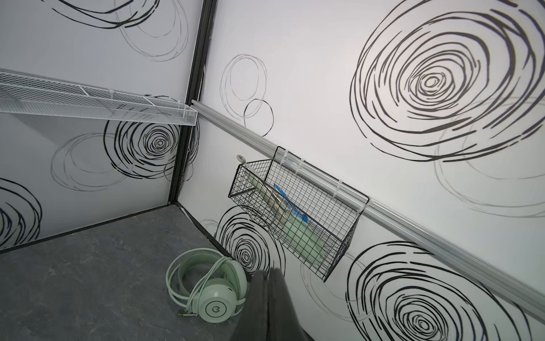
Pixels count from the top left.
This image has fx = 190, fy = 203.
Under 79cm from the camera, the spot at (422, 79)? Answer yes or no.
yes
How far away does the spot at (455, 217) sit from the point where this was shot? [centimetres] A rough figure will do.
37cm
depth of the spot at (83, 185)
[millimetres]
597mm
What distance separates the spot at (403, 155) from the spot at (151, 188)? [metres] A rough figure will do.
0.87m
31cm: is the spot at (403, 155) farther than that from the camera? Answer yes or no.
yes
